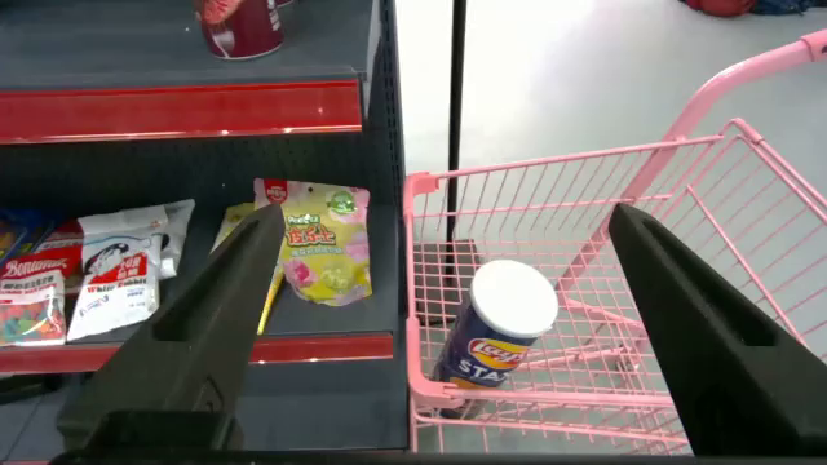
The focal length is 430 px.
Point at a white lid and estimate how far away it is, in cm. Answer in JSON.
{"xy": [512, 291], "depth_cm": 33.2}
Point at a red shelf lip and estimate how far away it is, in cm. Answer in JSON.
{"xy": [79, 115], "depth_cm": 34.8}
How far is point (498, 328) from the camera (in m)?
0.315
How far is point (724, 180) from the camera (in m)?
1.641
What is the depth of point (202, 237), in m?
0.802
